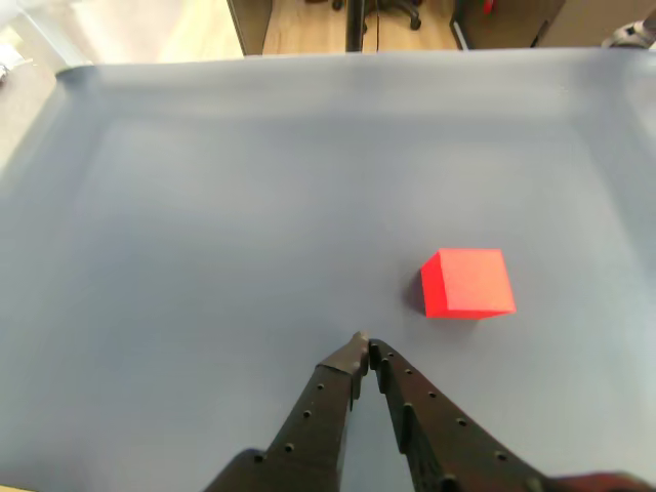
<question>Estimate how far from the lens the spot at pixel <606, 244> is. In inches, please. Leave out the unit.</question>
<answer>7.7</answer>
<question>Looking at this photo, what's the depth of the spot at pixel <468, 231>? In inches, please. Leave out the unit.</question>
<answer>8.0</answer>
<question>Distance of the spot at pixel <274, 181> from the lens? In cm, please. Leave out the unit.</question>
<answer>23.1</answer>
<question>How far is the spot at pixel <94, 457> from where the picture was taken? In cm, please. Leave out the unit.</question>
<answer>15.8</answer>
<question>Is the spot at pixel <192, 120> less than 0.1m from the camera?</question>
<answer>nope</answer>
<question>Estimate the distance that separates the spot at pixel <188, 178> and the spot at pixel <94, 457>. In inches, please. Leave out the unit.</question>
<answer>8.5</answer>
